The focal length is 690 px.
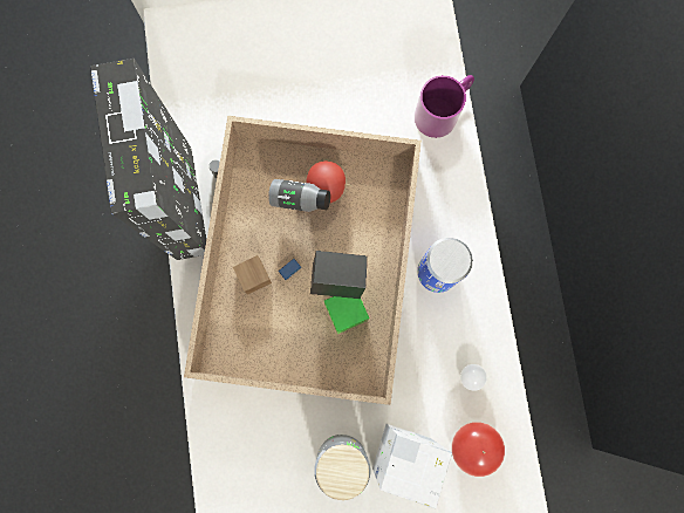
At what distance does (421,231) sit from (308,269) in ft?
0.63

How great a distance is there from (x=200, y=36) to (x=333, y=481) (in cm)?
74.8

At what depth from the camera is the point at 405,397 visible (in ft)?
3.48

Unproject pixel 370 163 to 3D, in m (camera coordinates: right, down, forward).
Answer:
(0.047, -0.152, 1.121)

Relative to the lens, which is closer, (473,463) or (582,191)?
(473,463)

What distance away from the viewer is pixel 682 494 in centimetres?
164.6

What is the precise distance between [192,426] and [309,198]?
392 mm

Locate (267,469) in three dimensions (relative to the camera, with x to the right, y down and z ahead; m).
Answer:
(-0.113, 0.322, 1.042)

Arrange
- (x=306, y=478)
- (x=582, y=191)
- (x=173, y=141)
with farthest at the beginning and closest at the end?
(x=582, y=191), (x=306, y=478), (x=173, y=141)

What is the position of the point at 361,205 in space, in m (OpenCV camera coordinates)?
(0.031, -0.082, 1.109)

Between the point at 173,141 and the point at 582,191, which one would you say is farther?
the point at 582,191

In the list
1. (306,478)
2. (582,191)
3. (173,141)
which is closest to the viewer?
(173,141)

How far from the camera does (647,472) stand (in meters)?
1.65

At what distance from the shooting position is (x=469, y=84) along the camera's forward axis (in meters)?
1.10

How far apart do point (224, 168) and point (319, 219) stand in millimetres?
171

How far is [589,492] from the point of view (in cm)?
164.6

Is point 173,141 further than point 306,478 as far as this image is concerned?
No

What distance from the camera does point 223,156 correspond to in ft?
3.43

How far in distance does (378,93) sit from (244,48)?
23.9cm

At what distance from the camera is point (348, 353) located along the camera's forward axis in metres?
1.07

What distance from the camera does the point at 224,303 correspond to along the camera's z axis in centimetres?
108.1

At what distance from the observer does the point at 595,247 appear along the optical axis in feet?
4.83

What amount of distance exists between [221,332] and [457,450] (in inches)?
15.64
